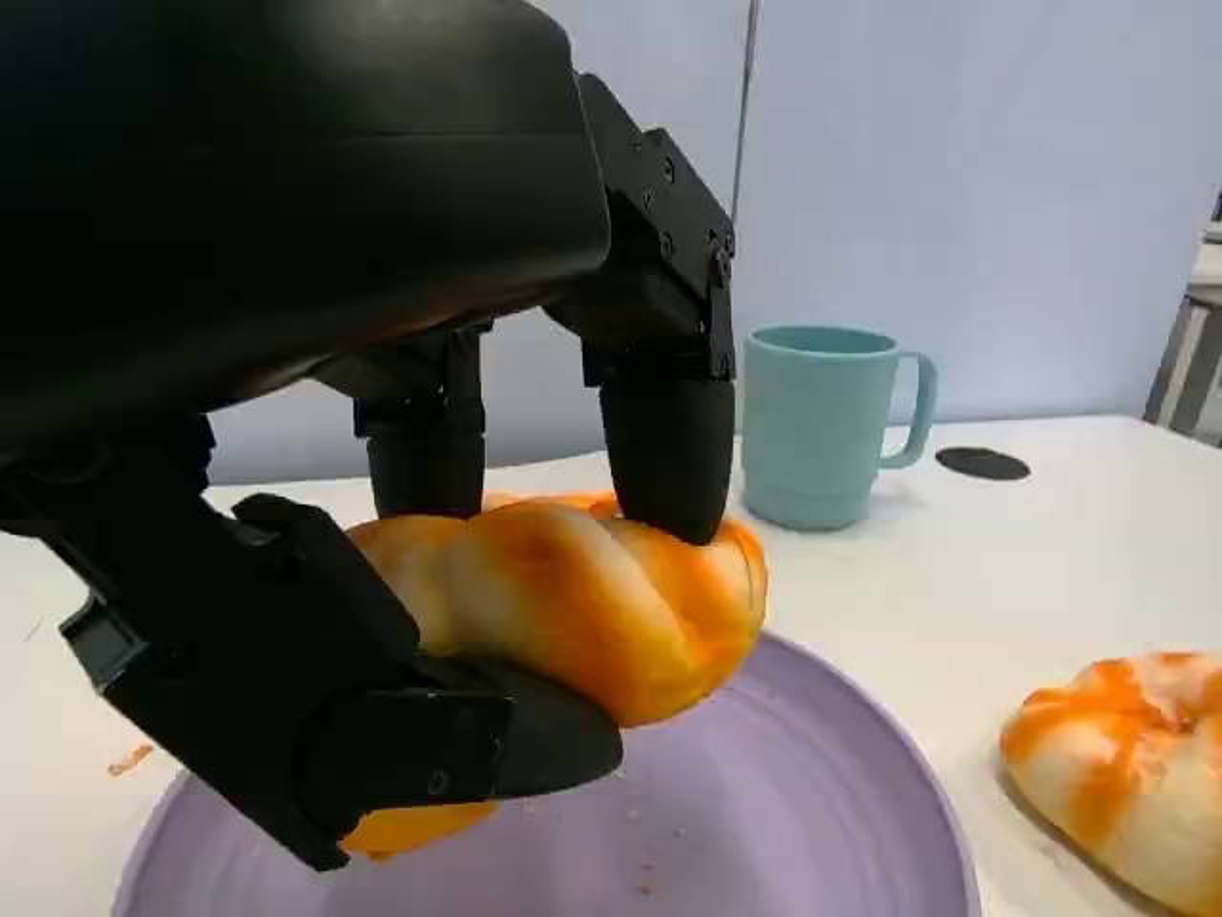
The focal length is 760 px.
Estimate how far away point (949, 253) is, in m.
0.520
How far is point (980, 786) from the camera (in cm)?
23.1
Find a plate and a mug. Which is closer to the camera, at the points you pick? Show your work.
Plate: pixel (783, 801), depth ≈ 22.0 cm
Mug: pixel (821, 383), depth ≈ 36.1 cm
Compare the depths: 22.0 < 36.1
Closer to the camera: plate
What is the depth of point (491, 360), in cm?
46.5
